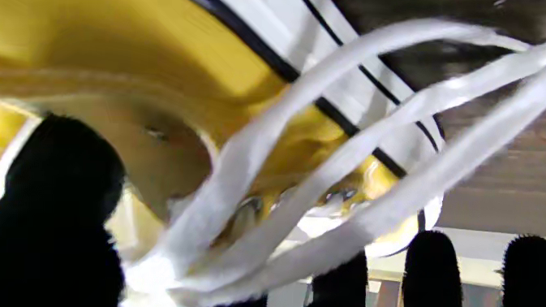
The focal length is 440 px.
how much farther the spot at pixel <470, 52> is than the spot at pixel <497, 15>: 2 cm
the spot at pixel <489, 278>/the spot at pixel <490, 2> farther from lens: the spot at pixel <489, 278>
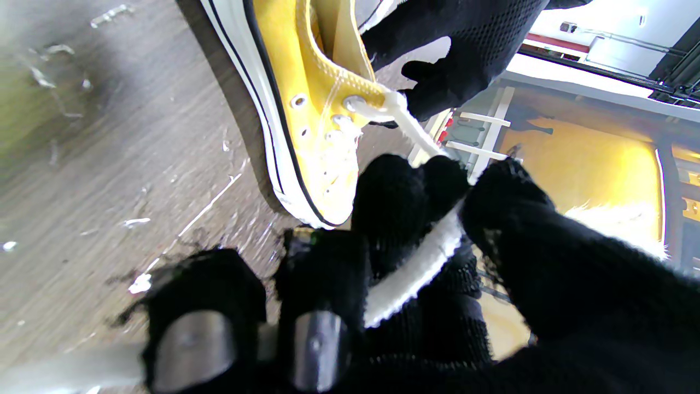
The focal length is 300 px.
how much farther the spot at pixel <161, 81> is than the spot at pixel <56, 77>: 3 cm
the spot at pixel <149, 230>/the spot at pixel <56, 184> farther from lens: the spot at pixel <149, 230>
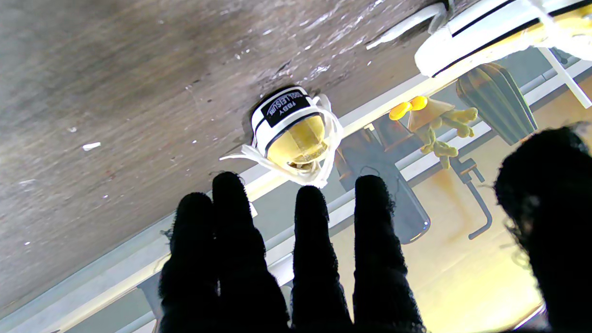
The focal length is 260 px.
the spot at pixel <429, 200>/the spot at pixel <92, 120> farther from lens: the spot at pixel <429, 200>
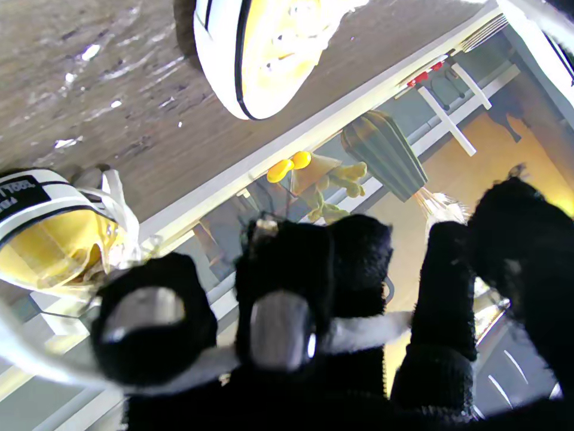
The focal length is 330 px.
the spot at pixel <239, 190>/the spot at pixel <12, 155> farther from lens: the spot at pixel <239, 190>
